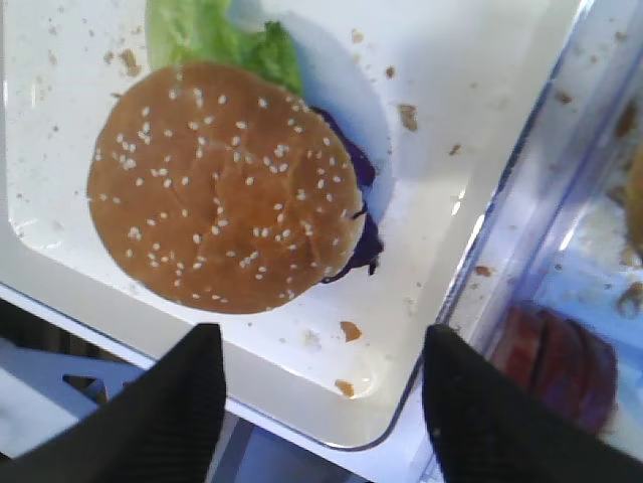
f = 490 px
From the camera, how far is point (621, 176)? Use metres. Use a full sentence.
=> From where the picture was taken, point (621, 176) is about 0.175 m away.
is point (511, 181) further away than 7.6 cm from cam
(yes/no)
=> Yes
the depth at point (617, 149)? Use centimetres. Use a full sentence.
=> Relative to the camera, point (617, 149) sits at a depth of 17.2 cm.
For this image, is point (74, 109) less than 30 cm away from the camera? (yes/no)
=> Yes
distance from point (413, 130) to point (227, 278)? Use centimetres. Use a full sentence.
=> Going straight from point (413, 130) to point (227, 278) covers 9.0 cm.
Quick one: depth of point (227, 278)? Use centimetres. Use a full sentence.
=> Along the camera's viewing axis, point (227, 278) is 17.1 cm out.
